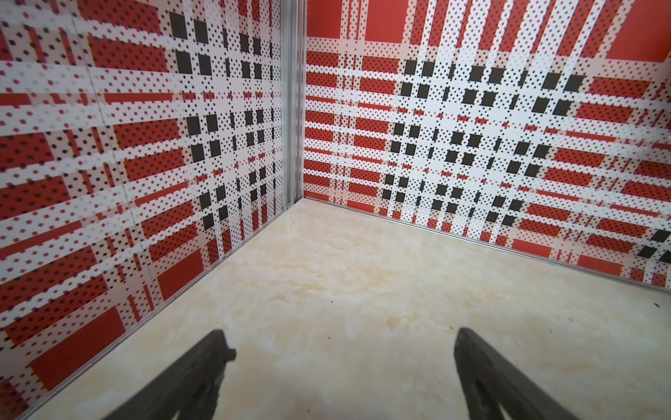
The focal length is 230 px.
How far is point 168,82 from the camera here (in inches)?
10.56

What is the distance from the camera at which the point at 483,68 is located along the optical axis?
0.394 metres

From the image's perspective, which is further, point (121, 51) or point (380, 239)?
point (380, 239)

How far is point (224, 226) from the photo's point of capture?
408mm

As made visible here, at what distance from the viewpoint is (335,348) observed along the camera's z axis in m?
0.248

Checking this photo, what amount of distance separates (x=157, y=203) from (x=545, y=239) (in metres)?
0.666

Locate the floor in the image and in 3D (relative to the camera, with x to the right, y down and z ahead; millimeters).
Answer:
(345, 273), at (9, 91, 347)

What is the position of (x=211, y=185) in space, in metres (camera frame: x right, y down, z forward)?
(-0.196, -0.031, 0.363)

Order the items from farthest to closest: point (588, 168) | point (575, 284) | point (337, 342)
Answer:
1. point (588, 168)
2. point (575, 284)
3. point (337, 342)

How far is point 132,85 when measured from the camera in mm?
236

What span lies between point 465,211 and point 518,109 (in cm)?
19.5

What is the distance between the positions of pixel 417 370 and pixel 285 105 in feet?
1.540

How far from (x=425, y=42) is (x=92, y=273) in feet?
1.775

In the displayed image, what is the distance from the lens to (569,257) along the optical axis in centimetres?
47.0

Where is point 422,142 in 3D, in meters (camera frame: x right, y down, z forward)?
(0.167, -0.121, 0.473)

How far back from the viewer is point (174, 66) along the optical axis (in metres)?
0.272

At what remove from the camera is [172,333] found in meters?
0.243

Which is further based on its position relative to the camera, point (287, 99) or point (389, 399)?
point (287, 99)
